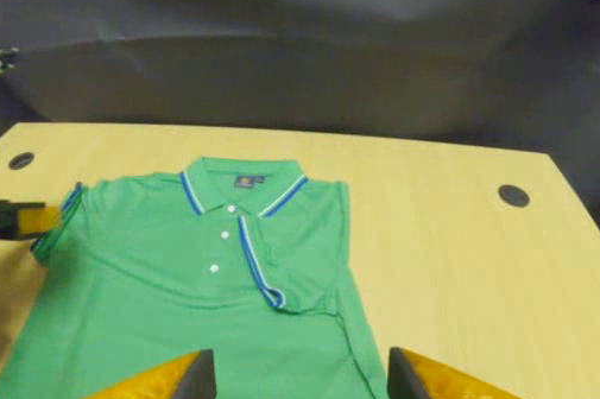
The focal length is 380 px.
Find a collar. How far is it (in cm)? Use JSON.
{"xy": [208, 196], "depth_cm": 51.1}
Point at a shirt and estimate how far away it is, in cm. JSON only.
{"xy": [193, 258], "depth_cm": 42.4}
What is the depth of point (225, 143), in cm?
63.6
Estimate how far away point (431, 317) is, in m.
0.361
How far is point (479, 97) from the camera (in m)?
0.587
